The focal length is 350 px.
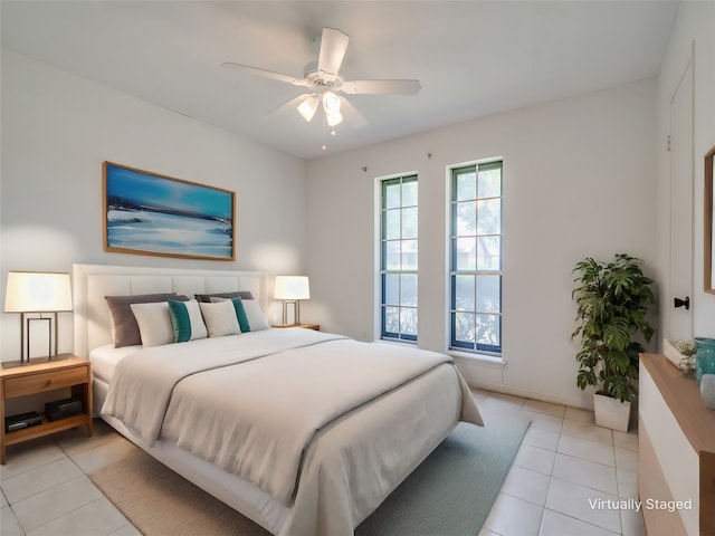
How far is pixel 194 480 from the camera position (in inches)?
74.7

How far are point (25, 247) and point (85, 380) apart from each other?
1128 millimetres

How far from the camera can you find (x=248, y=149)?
435cm

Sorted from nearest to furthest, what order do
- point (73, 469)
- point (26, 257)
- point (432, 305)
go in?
point (73, 469) → point (26, 257) → point (432, 305)

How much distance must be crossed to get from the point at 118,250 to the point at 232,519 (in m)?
2.56

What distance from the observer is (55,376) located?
8.04ft

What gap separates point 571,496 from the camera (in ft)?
6.51

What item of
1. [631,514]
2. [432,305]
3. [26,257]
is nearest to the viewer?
[631,514]

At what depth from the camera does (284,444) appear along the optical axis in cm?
147

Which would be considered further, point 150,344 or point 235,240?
point 235,240

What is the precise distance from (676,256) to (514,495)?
183 centimetres

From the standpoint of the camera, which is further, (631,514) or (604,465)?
(604,465)

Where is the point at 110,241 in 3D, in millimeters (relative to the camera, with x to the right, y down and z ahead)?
(-2244, -238, 3172)

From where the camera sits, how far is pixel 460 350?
13.2 feet

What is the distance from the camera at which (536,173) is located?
3.44 meters

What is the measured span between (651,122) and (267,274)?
415 cm

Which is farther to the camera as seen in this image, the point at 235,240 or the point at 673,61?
the point at 235,240

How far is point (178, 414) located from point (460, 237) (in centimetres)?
321

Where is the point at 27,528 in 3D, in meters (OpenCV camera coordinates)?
(-1.63, 1.29, 1.73)

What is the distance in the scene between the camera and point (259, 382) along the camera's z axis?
1.91 m

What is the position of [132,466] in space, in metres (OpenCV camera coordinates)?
(-1.47, 1.29, 2.28)

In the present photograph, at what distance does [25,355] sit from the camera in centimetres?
269

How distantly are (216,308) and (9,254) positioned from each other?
1516 mm
